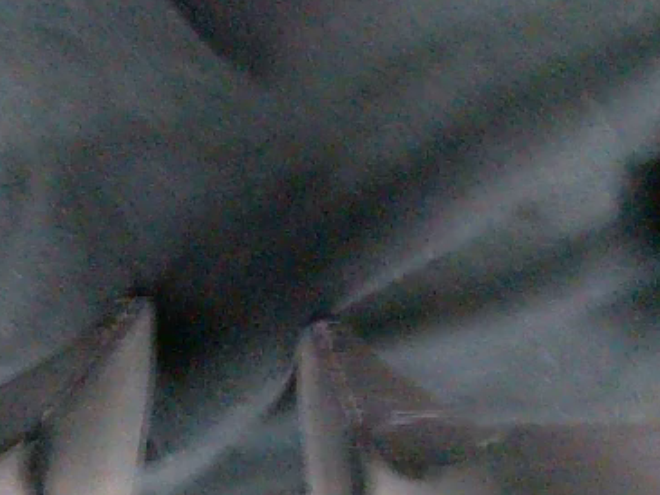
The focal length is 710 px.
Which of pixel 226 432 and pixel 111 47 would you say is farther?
pixel 226 432

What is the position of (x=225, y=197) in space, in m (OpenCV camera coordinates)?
(-0.020, -0.010, 0.136)

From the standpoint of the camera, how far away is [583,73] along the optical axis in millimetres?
130

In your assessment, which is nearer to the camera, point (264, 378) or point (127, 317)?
point (127, 317)

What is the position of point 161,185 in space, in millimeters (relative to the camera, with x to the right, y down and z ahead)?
(-32, -12, 133)

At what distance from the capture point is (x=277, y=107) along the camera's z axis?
0.127 m

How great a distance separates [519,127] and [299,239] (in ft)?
0.151

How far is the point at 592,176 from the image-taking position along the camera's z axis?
0.145m

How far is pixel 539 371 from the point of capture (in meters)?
0.175

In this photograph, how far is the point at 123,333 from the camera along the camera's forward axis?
0.118 m

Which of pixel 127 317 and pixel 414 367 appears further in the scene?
pixel 414 367

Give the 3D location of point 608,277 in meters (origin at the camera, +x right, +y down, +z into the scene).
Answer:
(0.060, 0.006, 0.162)

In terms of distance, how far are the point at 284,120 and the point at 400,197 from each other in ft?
0.089

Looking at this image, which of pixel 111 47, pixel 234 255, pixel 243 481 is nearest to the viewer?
pixel 111 47

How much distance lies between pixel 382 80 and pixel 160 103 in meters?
0.040

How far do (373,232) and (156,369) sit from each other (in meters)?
0.056

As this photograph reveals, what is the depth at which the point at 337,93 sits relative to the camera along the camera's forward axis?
0.126m

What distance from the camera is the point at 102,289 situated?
0.467 feet

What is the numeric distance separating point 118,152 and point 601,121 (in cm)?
8.9

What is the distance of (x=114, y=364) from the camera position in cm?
10.8

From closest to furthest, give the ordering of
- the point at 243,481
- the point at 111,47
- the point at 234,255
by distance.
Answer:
1. the point at 111,47
2. the point at 234,255
3. the point at 243,481

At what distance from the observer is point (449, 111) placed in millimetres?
130

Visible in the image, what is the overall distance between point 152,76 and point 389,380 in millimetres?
66
